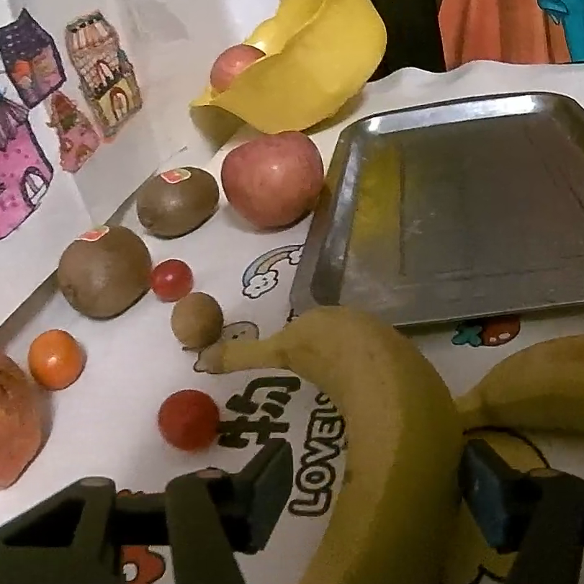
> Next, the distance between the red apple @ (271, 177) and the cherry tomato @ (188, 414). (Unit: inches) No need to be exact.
7 in
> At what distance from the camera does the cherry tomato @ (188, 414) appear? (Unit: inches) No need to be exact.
8 in
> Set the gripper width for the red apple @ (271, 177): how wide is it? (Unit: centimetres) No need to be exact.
6 cm
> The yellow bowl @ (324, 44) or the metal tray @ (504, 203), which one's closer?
the metal tray
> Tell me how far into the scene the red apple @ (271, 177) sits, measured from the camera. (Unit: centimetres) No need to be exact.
31 cm
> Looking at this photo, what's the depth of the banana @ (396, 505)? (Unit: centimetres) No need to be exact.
13 cm
